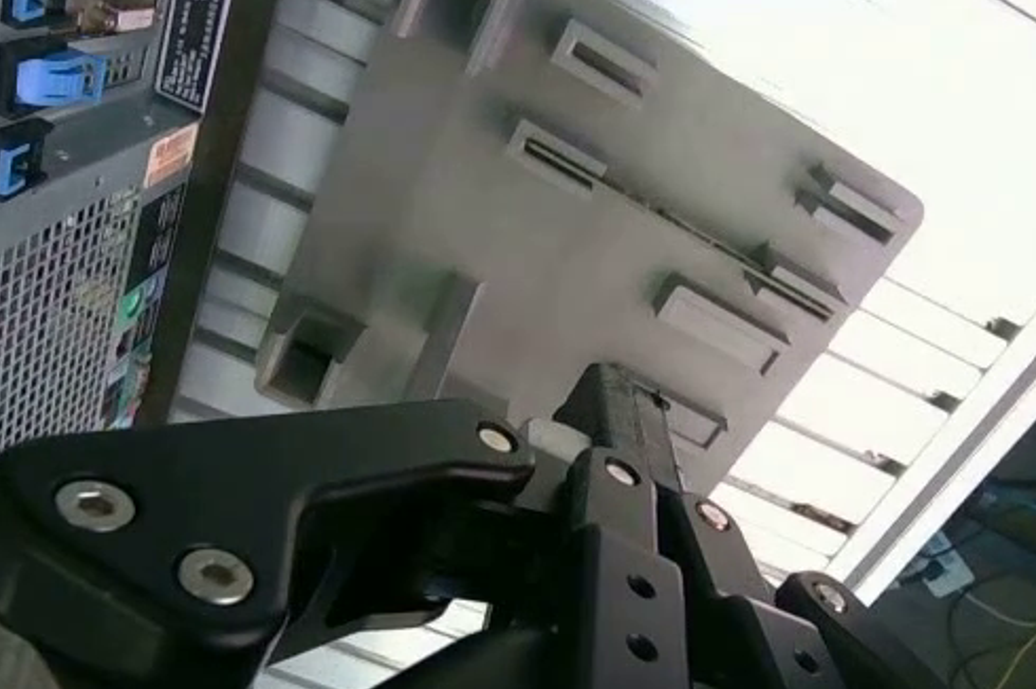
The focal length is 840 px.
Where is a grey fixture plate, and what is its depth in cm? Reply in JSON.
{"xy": [542, 153], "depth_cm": 30.7}
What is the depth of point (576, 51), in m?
0.291
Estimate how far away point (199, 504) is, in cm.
8.2
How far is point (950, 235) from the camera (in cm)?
34.1
